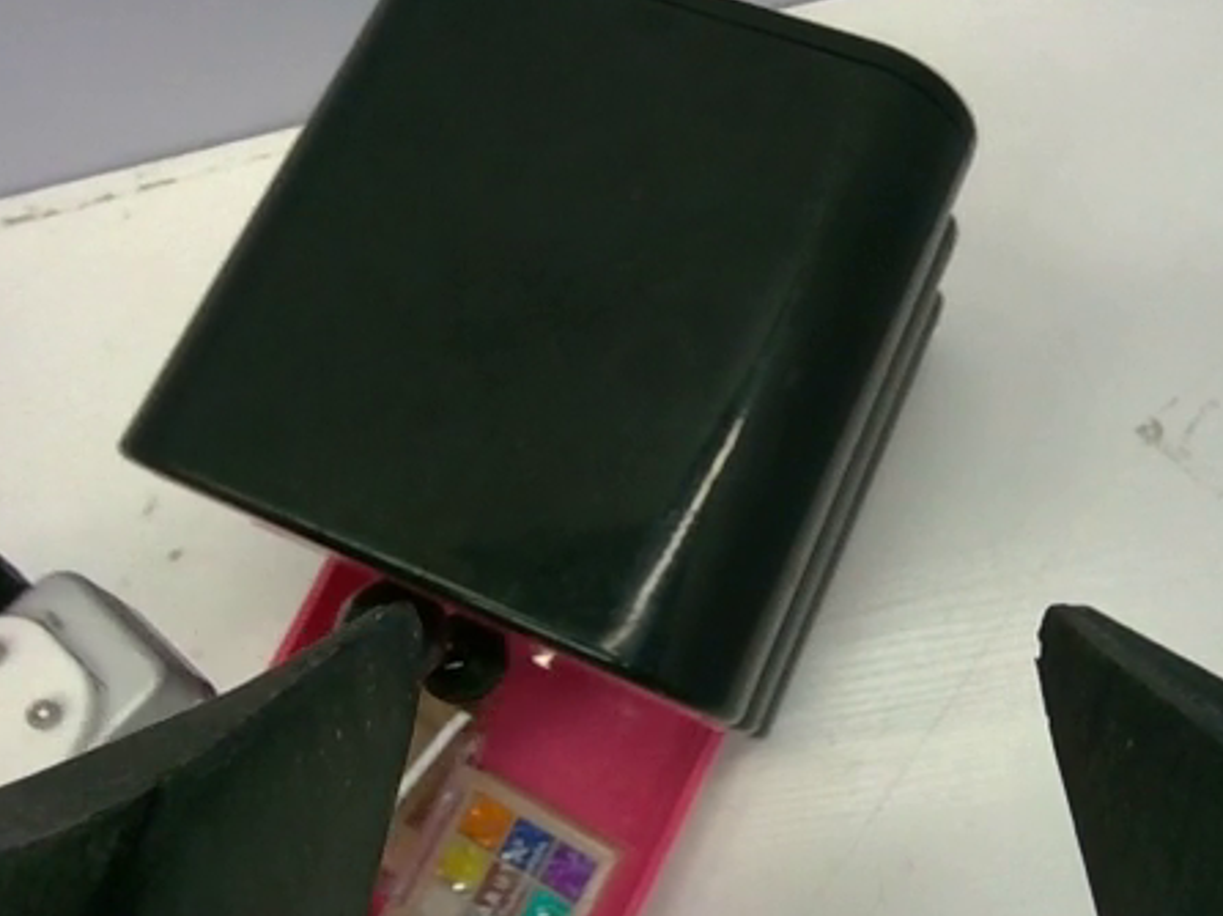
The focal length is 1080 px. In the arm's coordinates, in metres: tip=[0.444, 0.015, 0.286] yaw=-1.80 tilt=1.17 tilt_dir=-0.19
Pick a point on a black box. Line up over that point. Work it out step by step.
Black box: at (555, 335)
Going straight down, the gripper lands at: (806, 765)
Gap right in the picture ~ -0.056 m
Gap up in the picture ~ 0.101 m
Picture right, in the arm's axes = (cos(yaw), sin(yaw)) = (cos(-1.80), sin(-1.80)) = (-0.227, -0.974)
Picture up, in the arm's axes = (-sin(yaw), cos(yaw)) = (0.974, -0.227)
Move = gap right * picture right + gap up * picture up = -0.056 * (-0.227, -0.974) + 0.101 * (0.974, -0.227) = (0.111, 0.032) m
New position = tip + move = (0.444, 0.015) + (0.111, 0.032) = (0.555, 0.047) m
Distance to move = sqrt(0.111**2 + 0.032**2) = 0.116 m
Lined up to begin with (within 0.02 m)? 0.116 >= 0.02, so no
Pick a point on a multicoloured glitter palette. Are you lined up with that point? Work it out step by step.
Multicoloured glitter palette: at (500, 895)
Going straight down, the gripper lands at: (806, 765)
Gap right in the picture ~ -0.117 m
Gap up in the picture ~ -0.047 m
Picture right, in the arm's axes = (cos(yaw), sin(yaw)) = (cos(-1.80), sin(-1.80)) = (-0.227, -0.974)
Picture up, in the arm's axes = (-sin(yaw), cos(yaw)) = (0.974, -0.227)
Move = gap right * picture right + gap up * picture up = -0.117 * (-0.227, -0.974) + (-0.047) * (0.974, -0.227) = (-0.019, 0.125) m
New position = tip + move = (0.444, 0.015) + (-0.019, 0.125) = (0.425, 0.140) m
Distance to move = sqrt((-0.019)**2 + 0.125**2) = 0.126 m
Lined up (within 0.02 m)? 0.126 >= 0.02, so no
